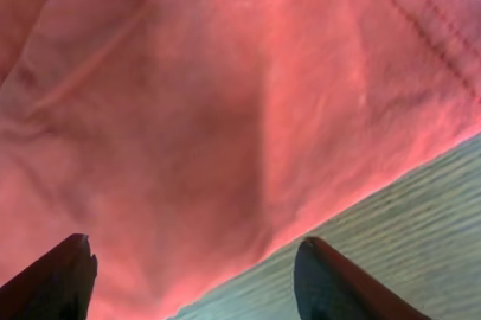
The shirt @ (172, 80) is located 75mm from the end effector's fingertips.
